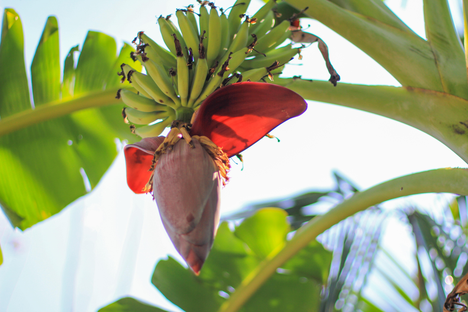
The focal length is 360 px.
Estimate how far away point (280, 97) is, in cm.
49.1
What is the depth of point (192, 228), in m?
0.44
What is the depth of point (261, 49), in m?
0.69
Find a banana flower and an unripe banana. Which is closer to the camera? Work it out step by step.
Banana flower: at (205, 160), depth: about 48.3 cm
Unripe banana: at (199, 75), depth: about 54.9 cm
Depths: 48.3 < 54.9
Closer to the camera: banana flower
